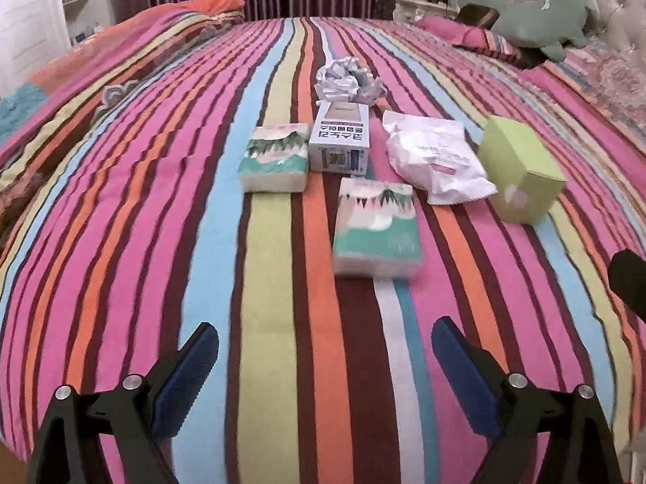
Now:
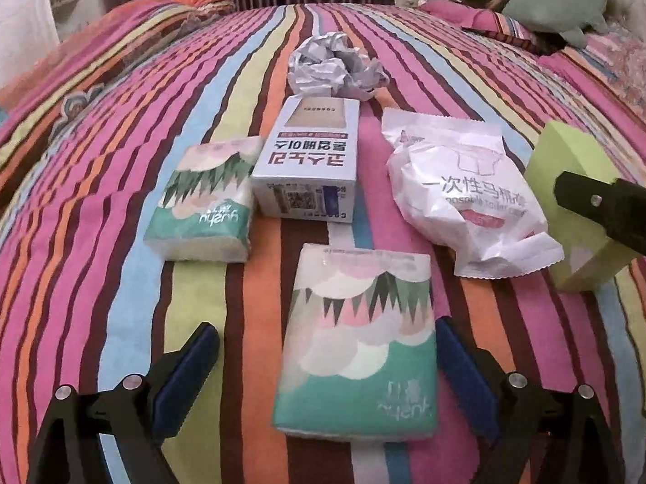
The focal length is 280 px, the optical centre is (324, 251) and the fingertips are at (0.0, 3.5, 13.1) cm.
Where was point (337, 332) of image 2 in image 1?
[364, 210]
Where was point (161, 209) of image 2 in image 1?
[248, 158]
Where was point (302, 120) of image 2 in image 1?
[334, 115]
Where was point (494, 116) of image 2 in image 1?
[464, 117]
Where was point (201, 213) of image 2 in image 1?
[278, 160]
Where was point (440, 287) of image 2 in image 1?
[421, 210]
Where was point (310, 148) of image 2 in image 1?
[341, 130]
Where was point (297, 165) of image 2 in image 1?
[335, 138]
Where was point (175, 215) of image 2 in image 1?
[259, 161]
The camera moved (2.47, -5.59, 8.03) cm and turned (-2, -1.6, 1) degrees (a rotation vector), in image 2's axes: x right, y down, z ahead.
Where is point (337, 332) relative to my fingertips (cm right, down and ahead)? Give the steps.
Match in image 1: (364, 210)
Lens distortion: small
Corrected for the turn = (364, 210) rotated by (2, 1.6, -1) degrees = (371, 199)
Shift in y = 199 − 332 = -133 px
Pixels from centre = 199 − 251 = -52 px
Depth = (focal length × move down − pixels from centre × move ahead) / shift = (280 × (-5.59) − (-52) × 8.03) / (-133) = (-1565.2 − (-417.56)) / (-133) = -1147.64 / (-133) = 8.6 cm
Right of the camera = (x − centre x) × depth / focal length = (337 − 324) × 8.6 / 280 = 0.4 cm
Down from the camera = (y − centre y) × depth / focal length = (332 − 251) × 8.6 / 280 = 2.5 cm
From the fingertips = (right, down, depth) − fingertips = (0.4, 2.5, 8.6) − (0.0, 3.5, 13.1) = (0.4, -1.0, -4.5) cm
Is that point where the fingertips would close? no
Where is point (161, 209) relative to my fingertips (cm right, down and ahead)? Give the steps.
Match in image 1: (248, 158)
Lens distortion: too large to triangulate
Depth by eye ≈ 11.8 cm
Right of the camera ≈ -7.8 cm
Down from the camera ≈ -2.0 cm
From the fingertips = (right, down, depth) − fingertips = (-7.8, -2.0, 11.8) − (0.0, 3.5, 13.1) = (-7.8, -5.5, -1.3) cm
Is that point where the fingertips would close? no
